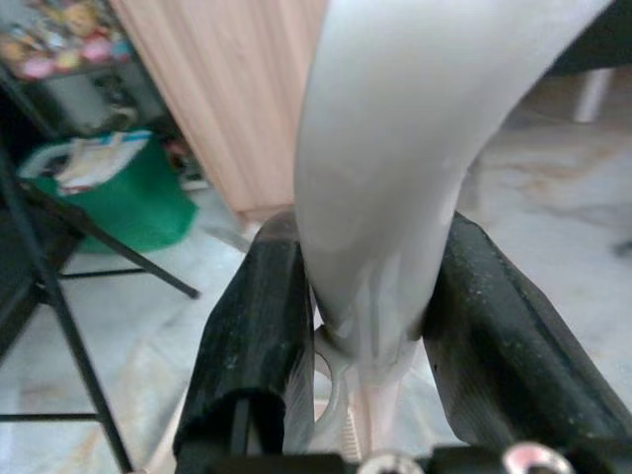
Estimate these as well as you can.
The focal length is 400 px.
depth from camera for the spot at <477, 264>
0.064 m.

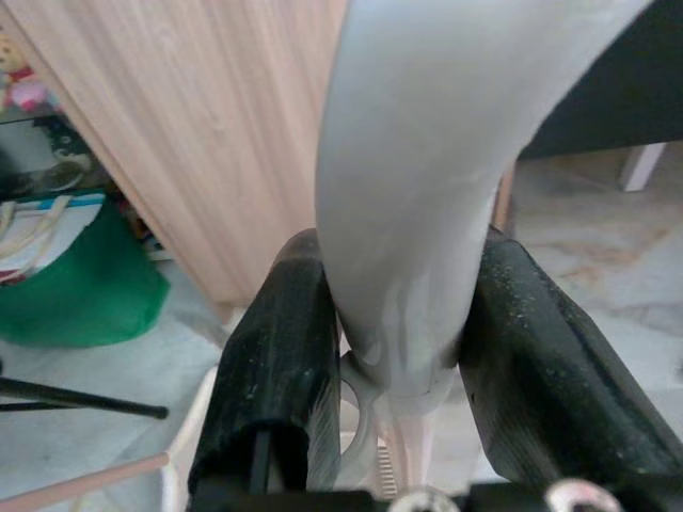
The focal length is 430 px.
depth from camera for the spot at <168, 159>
0.623 m.

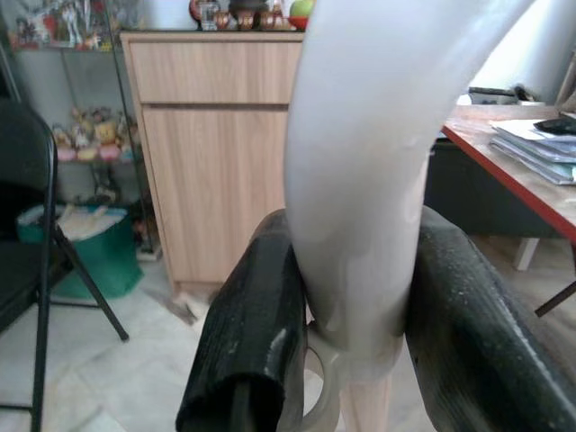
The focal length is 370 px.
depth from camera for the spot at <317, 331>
0.077 m.

